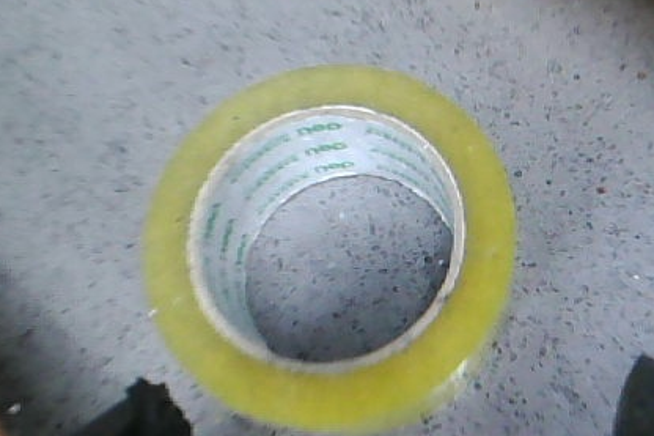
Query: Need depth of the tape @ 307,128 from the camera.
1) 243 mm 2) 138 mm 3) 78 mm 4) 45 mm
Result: 1
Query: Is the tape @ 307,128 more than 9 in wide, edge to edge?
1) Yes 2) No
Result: 2
